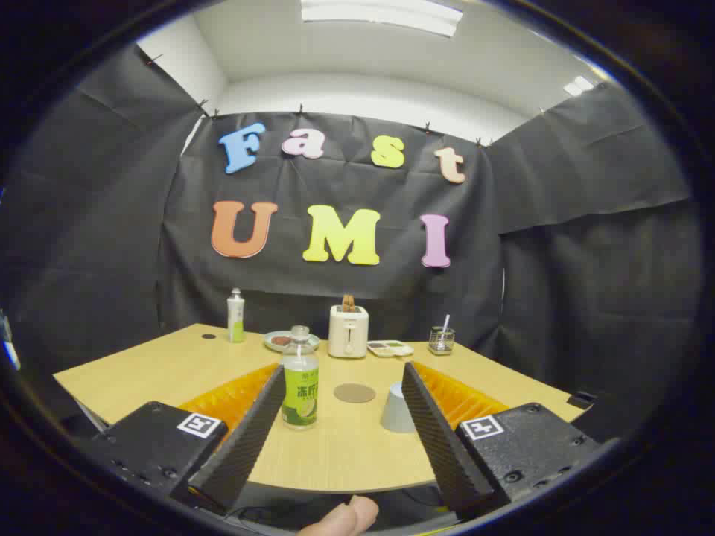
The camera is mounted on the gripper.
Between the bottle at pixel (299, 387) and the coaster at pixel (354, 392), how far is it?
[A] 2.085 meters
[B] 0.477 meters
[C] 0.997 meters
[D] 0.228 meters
[D] 0.228 meters
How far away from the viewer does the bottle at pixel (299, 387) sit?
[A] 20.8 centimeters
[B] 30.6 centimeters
[B] 30.6 centimeters
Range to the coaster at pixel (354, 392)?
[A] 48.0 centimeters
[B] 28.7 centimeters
[A] 48.0 centimeters
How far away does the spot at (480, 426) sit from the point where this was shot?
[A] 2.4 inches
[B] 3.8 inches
[A] 2.4 inches
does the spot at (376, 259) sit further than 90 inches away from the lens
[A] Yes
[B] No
[B] No
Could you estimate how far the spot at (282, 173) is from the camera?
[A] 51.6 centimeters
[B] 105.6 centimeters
[B] 105.6 centimeters
